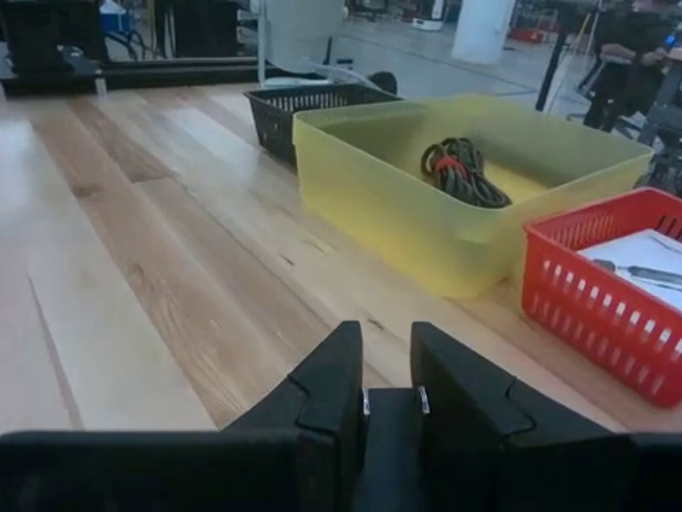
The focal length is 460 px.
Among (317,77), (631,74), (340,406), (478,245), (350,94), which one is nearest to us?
(340,406)

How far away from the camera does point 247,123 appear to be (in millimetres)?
541

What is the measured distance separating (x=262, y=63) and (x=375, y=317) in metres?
0.504

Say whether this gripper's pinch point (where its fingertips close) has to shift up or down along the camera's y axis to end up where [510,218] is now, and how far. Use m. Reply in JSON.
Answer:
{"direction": "up", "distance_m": 0.040}

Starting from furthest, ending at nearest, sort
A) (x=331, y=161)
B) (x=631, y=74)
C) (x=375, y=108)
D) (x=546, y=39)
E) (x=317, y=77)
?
(x=546, y=39)
(x=631, y=74)
(x=317, y=77)
(x=375, y=108)
(x=331, y=161)

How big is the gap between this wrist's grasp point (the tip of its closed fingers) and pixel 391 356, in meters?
0.136

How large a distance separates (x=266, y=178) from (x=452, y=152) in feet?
0.591

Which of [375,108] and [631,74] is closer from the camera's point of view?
[375,108]

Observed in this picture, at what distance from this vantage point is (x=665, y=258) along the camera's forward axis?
28.5 centimetres

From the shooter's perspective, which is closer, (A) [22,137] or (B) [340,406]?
(B) [340,406]

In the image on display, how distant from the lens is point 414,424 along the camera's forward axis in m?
0.093

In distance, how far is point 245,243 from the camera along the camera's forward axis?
0.318m

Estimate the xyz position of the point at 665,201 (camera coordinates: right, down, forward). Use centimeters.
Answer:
(22.8, -3.8, 32.1)

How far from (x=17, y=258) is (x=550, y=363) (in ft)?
1.026

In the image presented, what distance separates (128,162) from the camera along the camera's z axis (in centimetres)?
41.0

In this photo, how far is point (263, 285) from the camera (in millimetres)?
280

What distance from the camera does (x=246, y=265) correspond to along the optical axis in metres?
0.296

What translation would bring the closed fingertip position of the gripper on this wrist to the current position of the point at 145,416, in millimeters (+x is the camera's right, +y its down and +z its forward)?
(-93, 48, 84)

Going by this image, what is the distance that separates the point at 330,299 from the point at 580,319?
13.8 centimetres

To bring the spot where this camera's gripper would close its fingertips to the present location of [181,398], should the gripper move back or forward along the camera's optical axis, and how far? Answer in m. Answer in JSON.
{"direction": "forward", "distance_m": 0.093}

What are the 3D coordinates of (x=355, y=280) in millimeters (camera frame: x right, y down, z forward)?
(10, 16, 294)

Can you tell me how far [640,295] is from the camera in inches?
8.28

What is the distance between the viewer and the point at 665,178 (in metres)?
2.793

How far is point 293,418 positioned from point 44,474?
0.102 ft

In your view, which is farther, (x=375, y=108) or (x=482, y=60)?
(x=482, y=60)

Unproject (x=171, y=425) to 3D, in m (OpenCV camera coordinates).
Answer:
(-0.070, 0.070, 0.191)

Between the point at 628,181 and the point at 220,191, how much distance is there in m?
0.328
